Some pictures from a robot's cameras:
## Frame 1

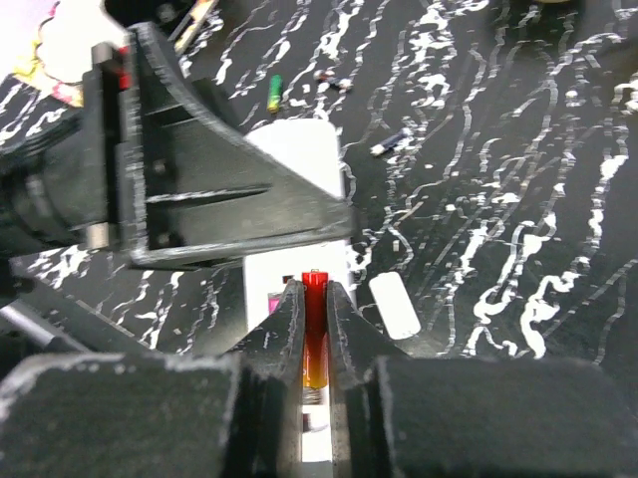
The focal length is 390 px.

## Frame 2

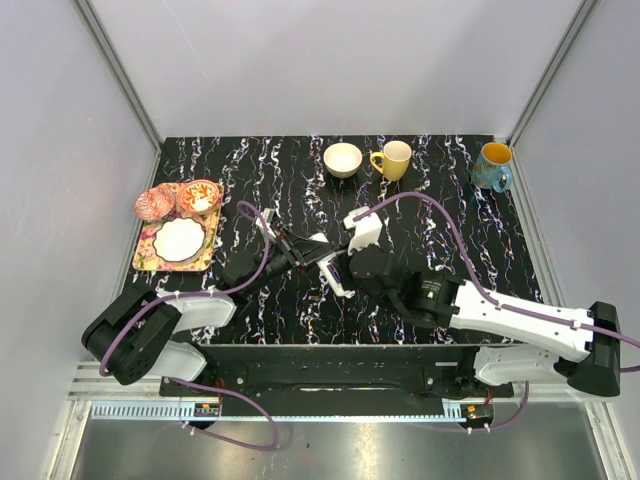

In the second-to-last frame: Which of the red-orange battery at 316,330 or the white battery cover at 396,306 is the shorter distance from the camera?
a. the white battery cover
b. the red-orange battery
b
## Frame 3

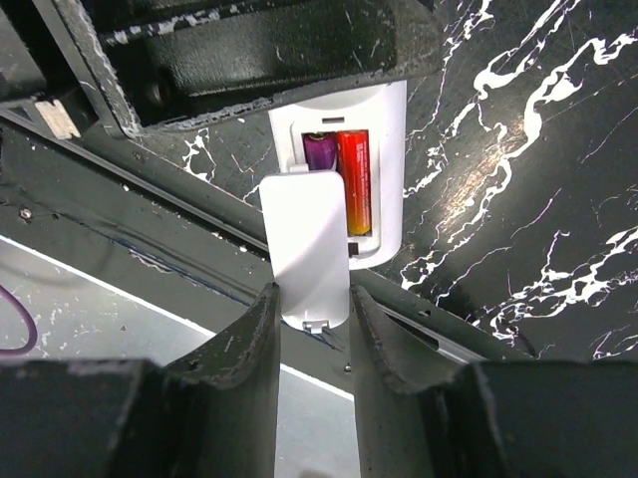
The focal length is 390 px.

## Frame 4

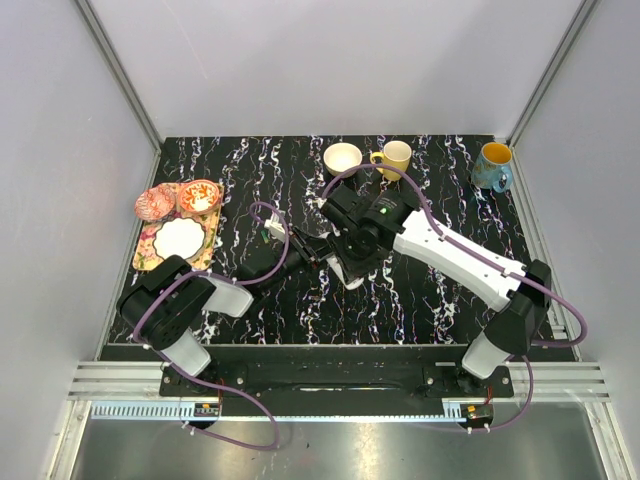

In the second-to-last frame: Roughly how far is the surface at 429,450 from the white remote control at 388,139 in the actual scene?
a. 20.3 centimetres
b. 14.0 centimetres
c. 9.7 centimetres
c
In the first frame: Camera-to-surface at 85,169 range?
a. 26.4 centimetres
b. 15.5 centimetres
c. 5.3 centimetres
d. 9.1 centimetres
b
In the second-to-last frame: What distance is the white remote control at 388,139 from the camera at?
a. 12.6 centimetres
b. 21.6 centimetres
a
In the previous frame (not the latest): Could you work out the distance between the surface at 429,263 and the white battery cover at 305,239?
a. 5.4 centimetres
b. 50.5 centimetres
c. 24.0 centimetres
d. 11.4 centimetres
c
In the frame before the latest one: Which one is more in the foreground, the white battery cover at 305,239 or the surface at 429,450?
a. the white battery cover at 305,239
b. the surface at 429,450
b
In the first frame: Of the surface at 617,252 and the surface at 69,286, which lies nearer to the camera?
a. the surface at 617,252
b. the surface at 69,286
a
